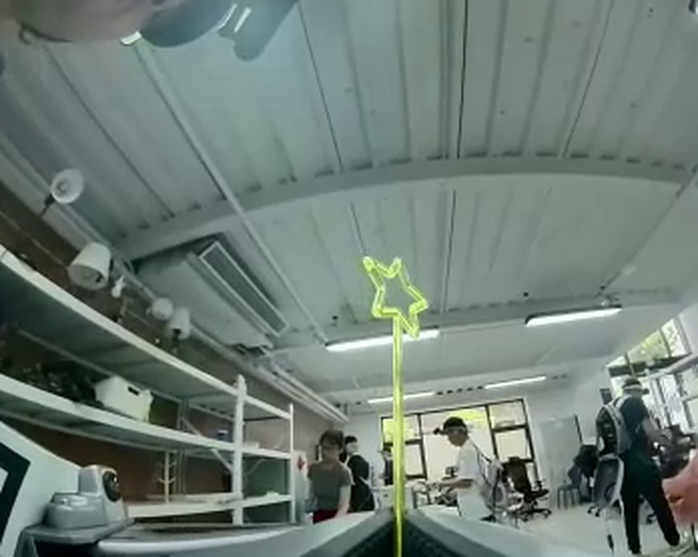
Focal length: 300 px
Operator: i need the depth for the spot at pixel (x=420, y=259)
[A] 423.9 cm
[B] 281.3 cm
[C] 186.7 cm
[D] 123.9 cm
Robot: B
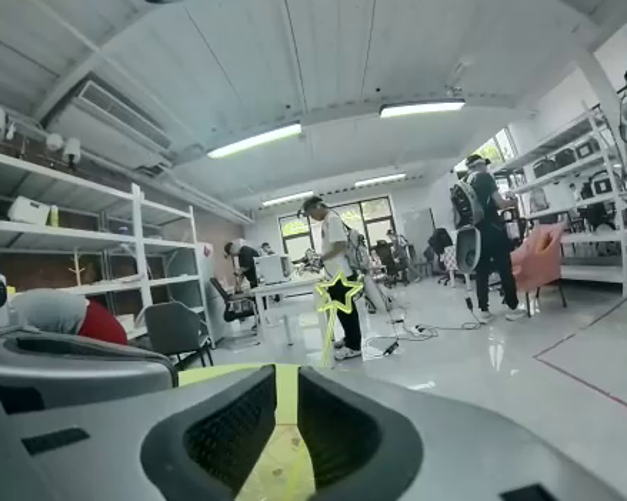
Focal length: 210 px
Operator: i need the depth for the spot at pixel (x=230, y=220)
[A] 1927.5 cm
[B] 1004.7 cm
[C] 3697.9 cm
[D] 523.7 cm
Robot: D
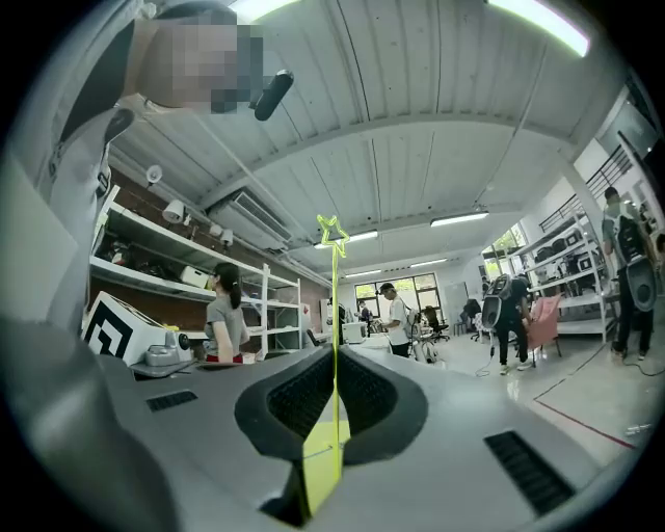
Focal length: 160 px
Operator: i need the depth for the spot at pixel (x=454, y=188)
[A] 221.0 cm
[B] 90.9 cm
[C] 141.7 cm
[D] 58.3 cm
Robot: A
